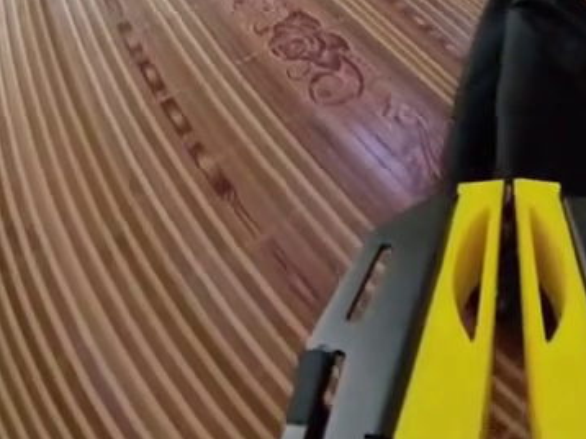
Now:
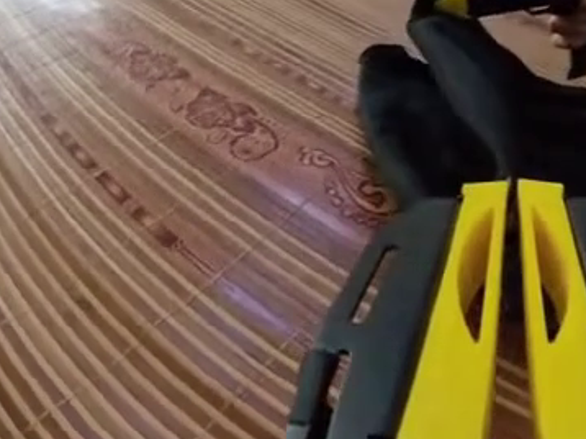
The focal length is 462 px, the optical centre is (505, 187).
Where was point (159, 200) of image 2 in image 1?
[221, 137]
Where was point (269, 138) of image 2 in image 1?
[354, 80]
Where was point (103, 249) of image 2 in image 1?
[150, 188]
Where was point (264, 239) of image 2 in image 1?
[326, 204]
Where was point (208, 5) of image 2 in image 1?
out of view
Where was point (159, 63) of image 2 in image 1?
out of view
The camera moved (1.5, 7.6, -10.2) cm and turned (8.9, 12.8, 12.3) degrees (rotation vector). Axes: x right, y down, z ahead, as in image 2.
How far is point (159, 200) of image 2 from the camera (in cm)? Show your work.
Same point in image 1: (221, 137)
Lens distortion: too large to triangulate
Depth ≈ 49.1 cm
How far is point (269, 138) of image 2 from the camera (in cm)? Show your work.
Same point in image 1: (354, 80)
Lens distortion: too large to triangulate
Depth ≈ 65.2 cm
